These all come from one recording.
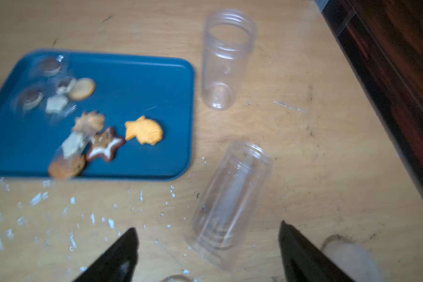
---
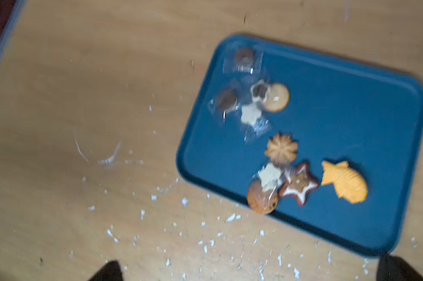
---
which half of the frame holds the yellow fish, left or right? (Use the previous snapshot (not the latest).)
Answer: left
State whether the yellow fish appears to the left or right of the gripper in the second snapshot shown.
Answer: right
